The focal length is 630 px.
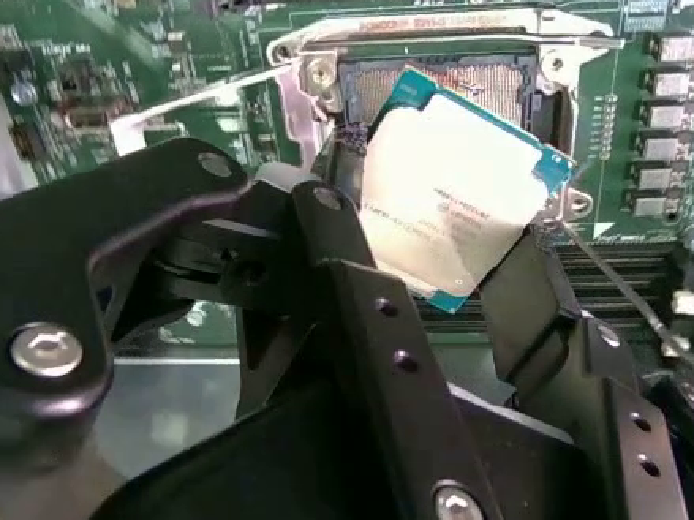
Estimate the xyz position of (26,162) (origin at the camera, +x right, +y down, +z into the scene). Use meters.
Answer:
(-0.111, -0.034, 0.223)

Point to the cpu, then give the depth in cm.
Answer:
(456, 193), 14.8 cm

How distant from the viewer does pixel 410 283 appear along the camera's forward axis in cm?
16.4

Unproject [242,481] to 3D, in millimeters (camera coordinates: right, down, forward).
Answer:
(-11, 23, 66)

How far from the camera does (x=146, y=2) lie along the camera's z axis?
0.616ft

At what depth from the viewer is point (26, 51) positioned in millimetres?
201

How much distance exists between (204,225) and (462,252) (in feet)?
0.25

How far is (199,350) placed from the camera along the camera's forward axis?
10.47 inches

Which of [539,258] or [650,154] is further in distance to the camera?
[650,154]

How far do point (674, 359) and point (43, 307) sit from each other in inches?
8.89

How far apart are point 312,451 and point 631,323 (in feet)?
0.63

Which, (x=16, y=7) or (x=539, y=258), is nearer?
(x=539, y=258)

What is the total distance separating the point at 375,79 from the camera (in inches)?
7.44

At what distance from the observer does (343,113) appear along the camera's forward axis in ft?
0.64

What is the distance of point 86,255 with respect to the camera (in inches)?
3.11

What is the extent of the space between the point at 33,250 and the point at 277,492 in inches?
1.58

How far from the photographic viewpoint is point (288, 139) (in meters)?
0.21

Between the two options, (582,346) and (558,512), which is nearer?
(558,512)
